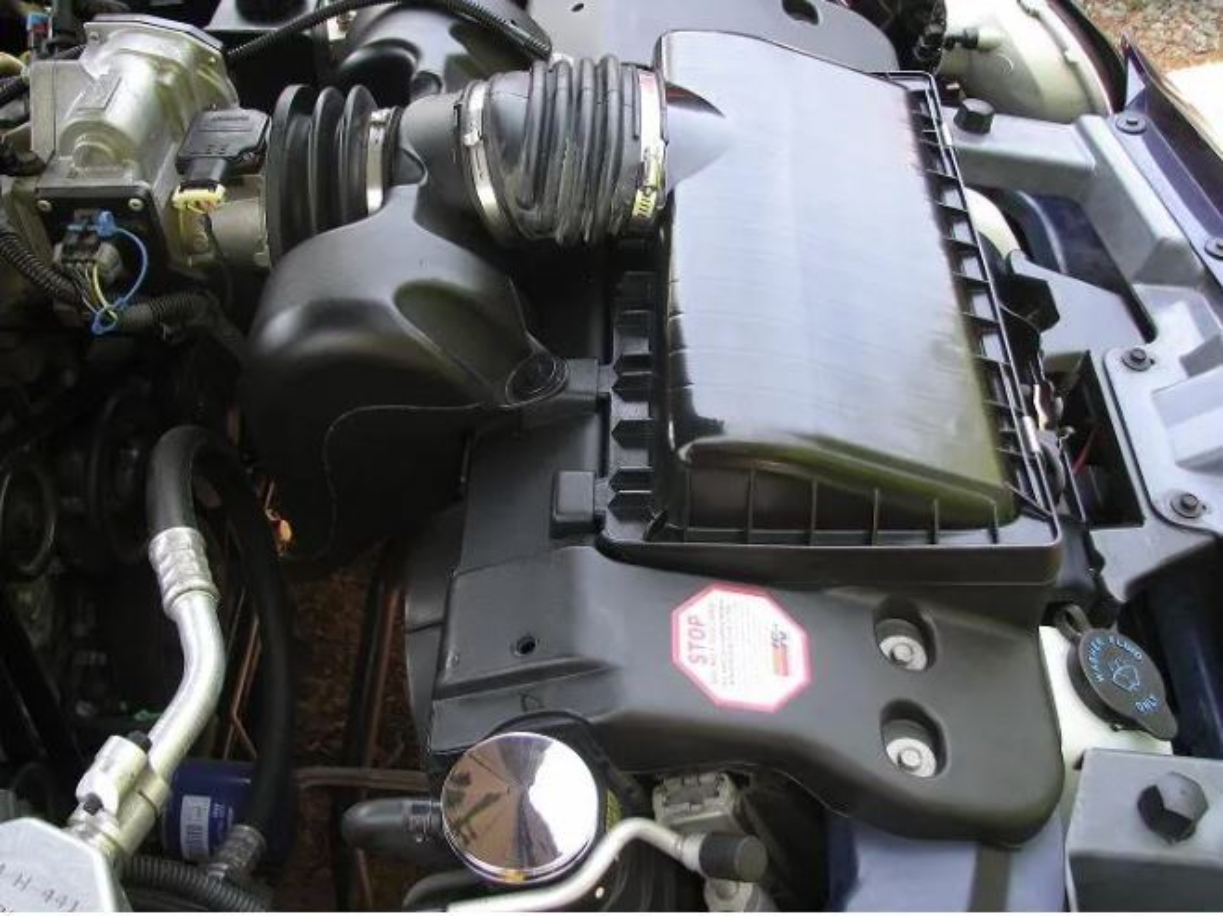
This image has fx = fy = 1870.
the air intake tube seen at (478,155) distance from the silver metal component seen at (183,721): 0.4 m
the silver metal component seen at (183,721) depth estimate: 1.0 m
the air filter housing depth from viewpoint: 1.1 m
